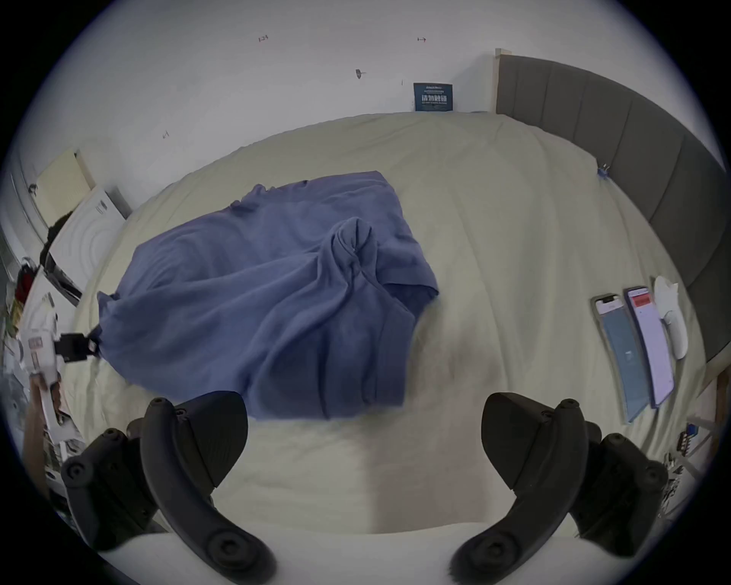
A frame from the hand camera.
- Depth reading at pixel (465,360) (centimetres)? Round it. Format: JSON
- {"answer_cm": 15}
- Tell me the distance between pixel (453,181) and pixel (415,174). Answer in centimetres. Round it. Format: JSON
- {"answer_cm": 6}
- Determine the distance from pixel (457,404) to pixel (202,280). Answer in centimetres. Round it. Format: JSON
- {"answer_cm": 30}
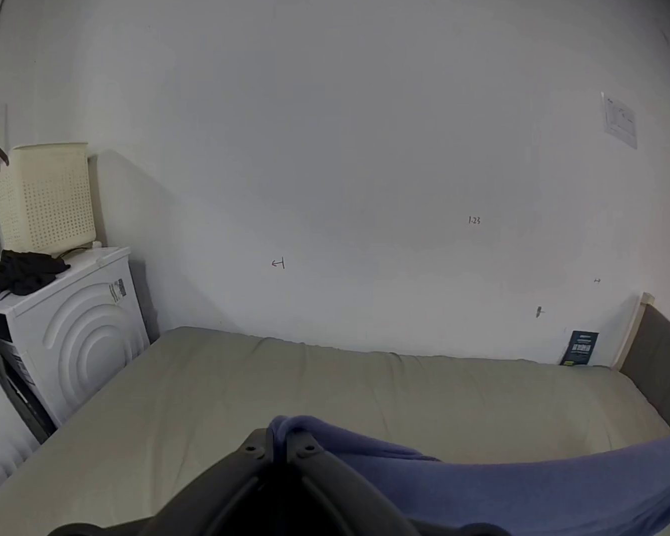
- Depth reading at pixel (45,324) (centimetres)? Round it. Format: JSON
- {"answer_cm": 52}
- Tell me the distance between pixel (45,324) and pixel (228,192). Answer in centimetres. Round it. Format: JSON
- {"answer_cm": 75}
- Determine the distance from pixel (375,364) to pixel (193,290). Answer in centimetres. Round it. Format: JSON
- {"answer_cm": 77}
